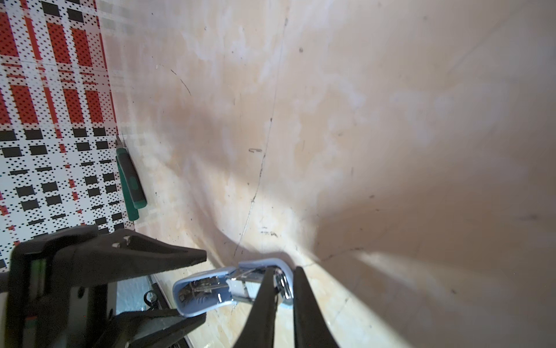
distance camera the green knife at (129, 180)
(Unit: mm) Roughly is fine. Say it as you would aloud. Three hundred seventy-four millimetres
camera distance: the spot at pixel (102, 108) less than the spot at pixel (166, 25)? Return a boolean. False
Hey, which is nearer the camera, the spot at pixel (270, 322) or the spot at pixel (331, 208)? The spot at pixel (270, 322)
